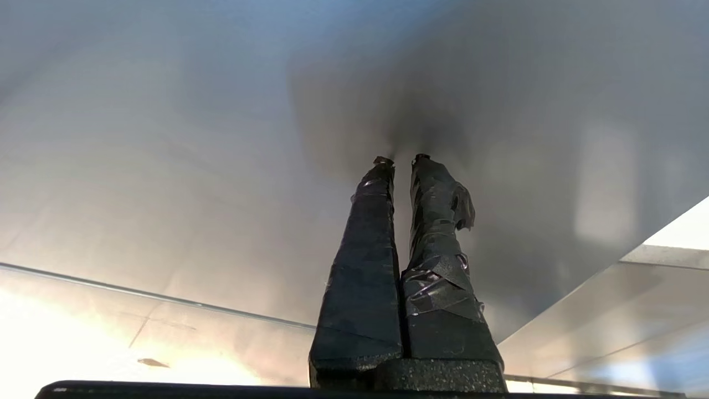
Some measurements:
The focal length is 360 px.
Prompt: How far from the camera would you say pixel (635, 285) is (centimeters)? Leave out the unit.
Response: 43.1

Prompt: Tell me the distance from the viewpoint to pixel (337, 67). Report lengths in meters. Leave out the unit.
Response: 0.124

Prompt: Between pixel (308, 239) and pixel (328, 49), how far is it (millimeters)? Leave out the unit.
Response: 116

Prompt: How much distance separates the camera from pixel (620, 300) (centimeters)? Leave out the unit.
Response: 46.8

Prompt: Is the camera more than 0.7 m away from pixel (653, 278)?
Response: no

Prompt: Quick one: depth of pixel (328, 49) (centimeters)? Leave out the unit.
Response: 12.0

